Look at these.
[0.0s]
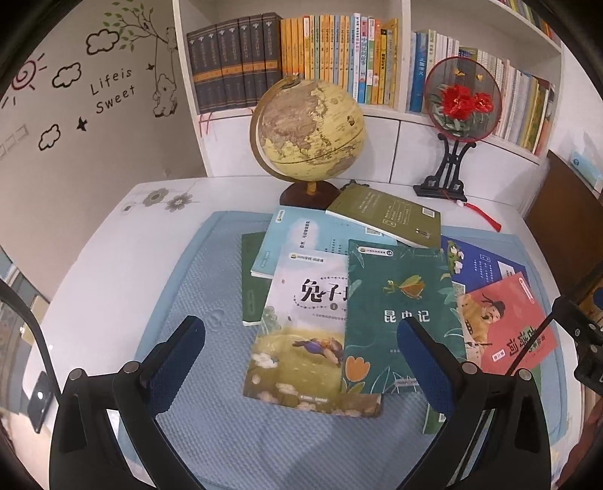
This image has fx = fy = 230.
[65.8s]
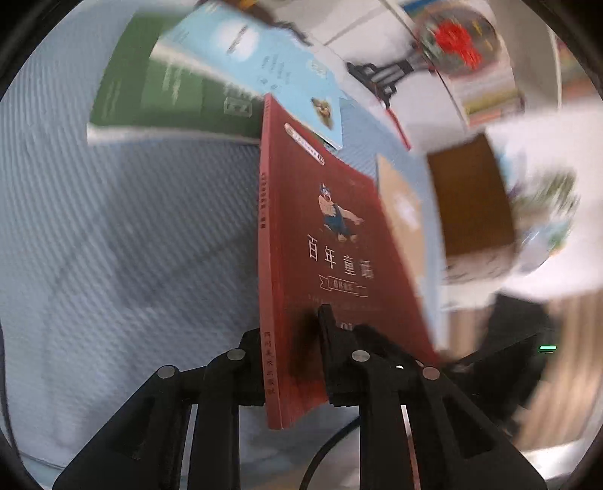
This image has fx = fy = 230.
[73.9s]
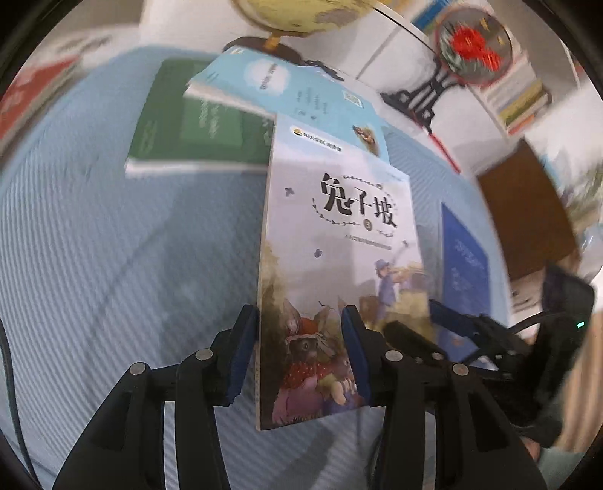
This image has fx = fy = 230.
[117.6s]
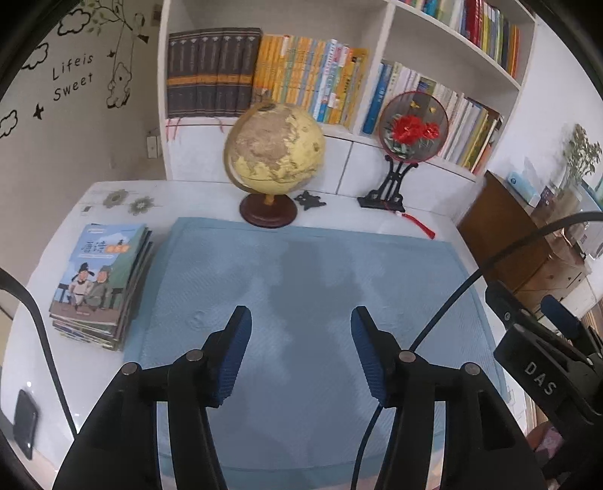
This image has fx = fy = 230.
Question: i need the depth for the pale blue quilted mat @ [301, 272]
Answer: 17.1 in

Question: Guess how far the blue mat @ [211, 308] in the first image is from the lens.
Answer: 12.5 in

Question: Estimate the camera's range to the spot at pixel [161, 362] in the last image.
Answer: 10.6 in

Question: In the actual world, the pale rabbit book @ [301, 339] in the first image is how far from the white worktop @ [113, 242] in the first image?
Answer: 20.4 in

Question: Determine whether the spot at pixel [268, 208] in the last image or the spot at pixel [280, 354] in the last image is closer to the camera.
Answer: the spot at pixel [280, 354] in the last image

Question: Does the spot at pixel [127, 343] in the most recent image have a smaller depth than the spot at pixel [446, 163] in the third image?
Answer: yes

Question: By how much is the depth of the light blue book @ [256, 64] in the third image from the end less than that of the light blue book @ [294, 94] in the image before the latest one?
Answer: 1.2 in

